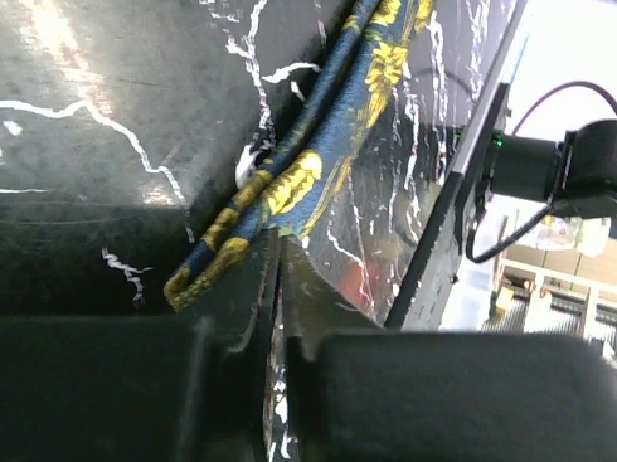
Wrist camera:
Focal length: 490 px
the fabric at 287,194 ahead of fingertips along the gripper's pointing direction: 0.006 m.
